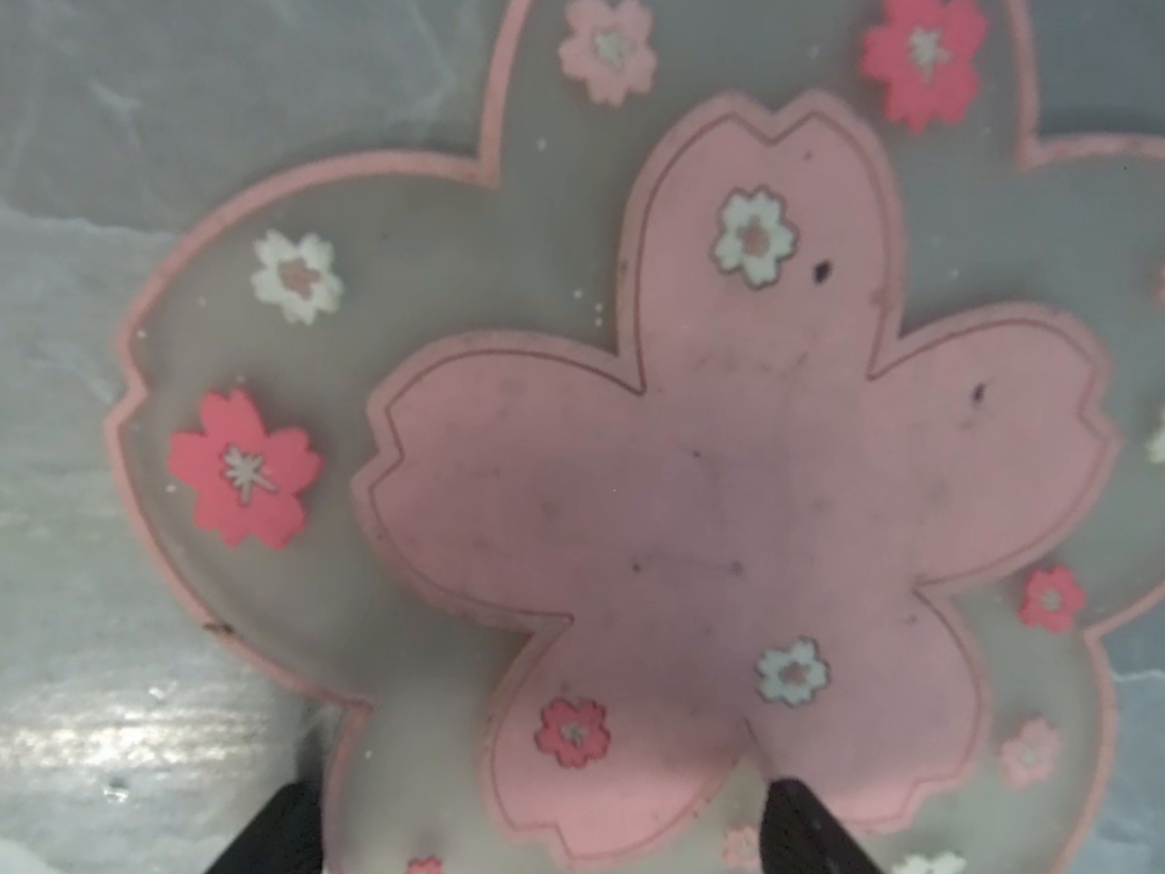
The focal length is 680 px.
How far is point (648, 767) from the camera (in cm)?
9.9
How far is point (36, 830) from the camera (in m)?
0.093
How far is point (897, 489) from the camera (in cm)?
9.2
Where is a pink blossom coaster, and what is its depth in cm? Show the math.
Position in the image: (789, 389)
Edges: (328, 826), (1079, 137)
Size in pixels = sqrt((1079 - 328)**2 + (826 - 137)**2) = 1019 px
True size ~ 13.1 cm
Depth = focal length * true size / size in pixels = 680 * 13.1 / 1019 = 8.7 cm
